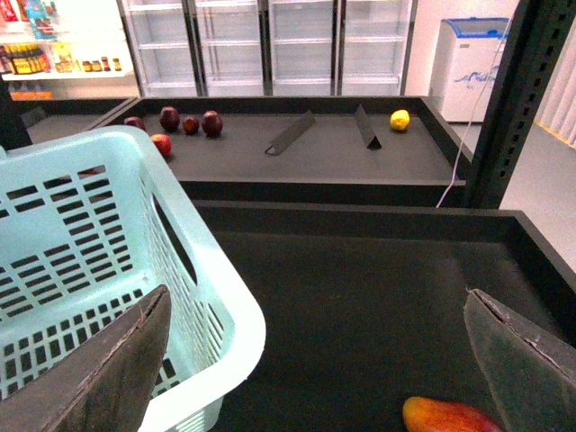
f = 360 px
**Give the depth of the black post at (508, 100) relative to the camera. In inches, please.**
approx. 25.8 in

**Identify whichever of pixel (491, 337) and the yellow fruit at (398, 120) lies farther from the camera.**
the yellow fruit at (398, 120)

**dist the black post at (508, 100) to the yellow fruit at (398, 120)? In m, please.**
approx. 0.609 m

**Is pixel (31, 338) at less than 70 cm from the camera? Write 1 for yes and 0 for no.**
1

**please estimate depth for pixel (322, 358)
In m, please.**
approx. 0.537 m

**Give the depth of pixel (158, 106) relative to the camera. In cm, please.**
approx. 147.7 cm

